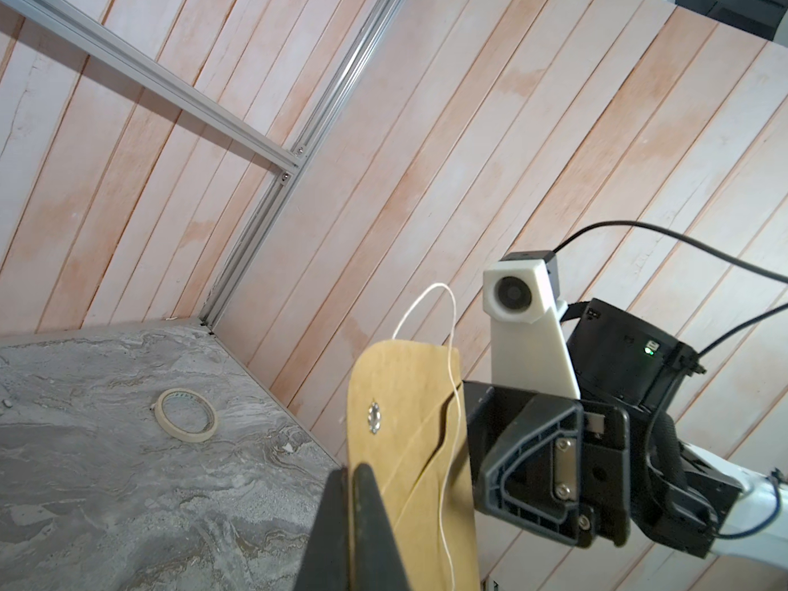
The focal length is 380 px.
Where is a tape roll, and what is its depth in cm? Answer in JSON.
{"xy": [172, 429], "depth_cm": 51.9}
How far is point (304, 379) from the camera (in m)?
0.805
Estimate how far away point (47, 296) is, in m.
0.537
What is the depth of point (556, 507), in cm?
17.9
